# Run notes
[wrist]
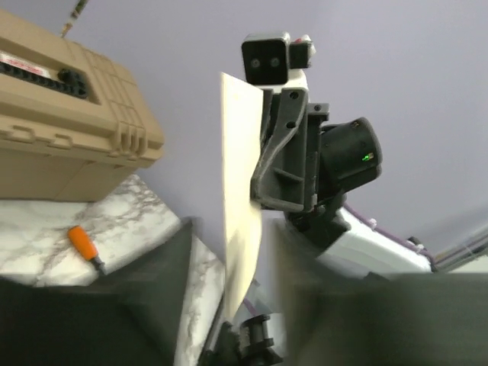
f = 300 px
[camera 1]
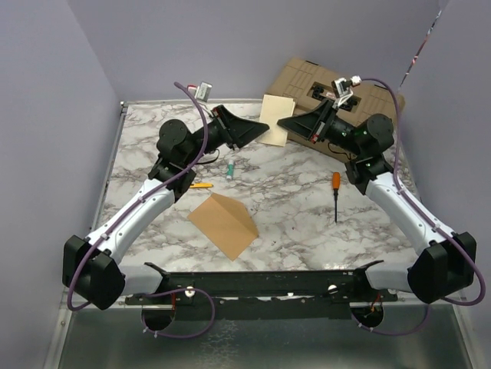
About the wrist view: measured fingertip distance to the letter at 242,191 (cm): 1.9
